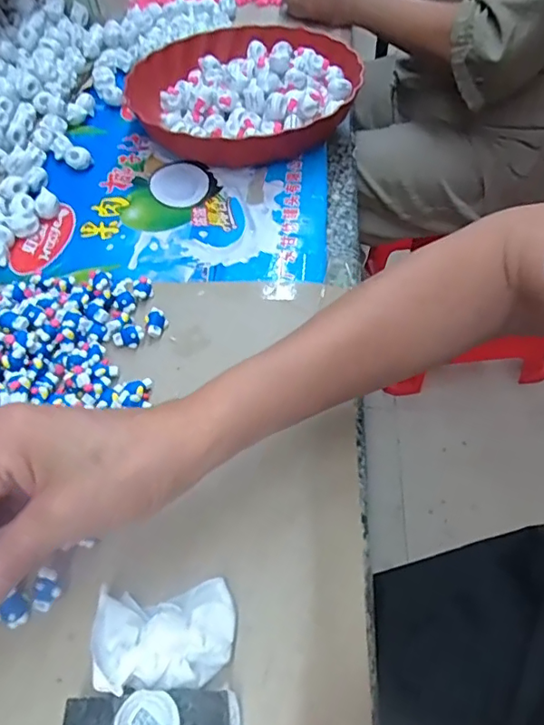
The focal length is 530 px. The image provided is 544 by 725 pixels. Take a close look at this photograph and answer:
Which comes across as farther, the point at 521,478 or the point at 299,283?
the point at 521,478

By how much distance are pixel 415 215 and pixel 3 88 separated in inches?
23.19

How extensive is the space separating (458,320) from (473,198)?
0.587 meters

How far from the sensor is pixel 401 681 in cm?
36.4

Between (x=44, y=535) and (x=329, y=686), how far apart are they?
0.157 meters

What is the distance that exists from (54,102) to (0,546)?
0.514 m

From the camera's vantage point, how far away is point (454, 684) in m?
0.348

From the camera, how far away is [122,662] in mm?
245

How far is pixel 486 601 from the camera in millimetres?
394

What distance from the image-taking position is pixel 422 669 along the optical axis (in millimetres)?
368

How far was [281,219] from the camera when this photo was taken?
0.478 metres

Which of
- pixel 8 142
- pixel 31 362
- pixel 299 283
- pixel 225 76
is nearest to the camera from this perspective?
pixel 31 362

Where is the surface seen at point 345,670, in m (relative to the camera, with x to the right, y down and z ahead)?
(0.037, 0.155, 0.267)

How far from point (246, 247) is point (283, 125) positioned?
0.171 m

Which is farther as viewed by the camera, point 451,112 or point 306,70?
point 451,112

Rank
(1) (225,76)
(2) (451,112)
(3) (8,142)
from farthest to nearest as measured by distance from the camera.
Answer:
(2) (451,112) > (1) (225,76) > (3) (8,142)

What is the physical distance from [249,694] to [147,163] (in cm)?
48.6

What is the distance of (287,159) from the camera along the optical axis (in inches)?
20.87

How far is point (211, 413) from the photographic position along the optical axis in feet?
0.813

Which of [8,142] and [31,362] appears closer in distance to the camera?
[31,362]

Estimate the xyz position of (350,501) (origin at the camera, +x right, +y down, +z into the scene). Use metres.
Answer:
(0.048, 0.085, 0.325)

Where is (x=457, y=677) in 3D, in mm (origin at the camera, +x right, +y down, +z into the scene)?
(123, 210, 352)

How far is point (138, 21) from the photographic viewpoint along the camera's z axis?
2.294ft
